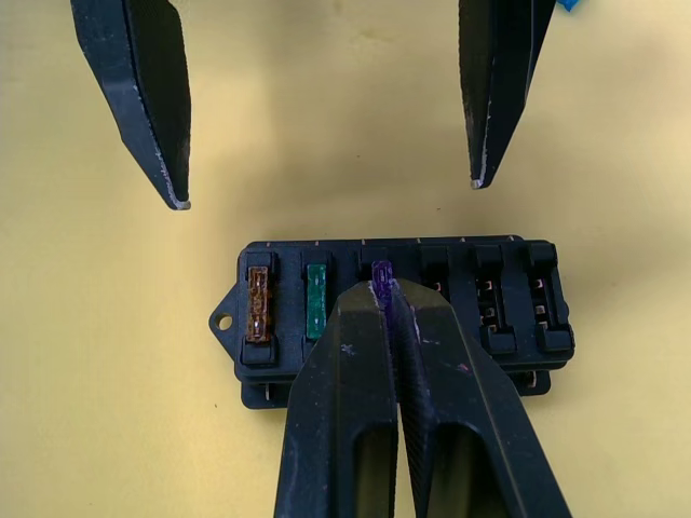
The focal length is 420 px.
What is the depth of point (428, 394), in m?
0.062
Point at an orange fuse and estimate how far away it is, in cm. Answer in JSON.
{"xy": [259, 307], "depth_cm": 11.2}
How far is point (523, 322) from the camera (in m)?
0.115
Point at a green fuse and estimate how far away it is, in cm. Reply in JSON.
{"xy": [315, 301], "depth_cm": 11.4}
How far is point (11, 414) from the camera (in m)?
0.117
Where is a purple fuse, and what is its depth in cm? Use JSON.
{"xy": [379, 276], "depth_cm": 10.1}
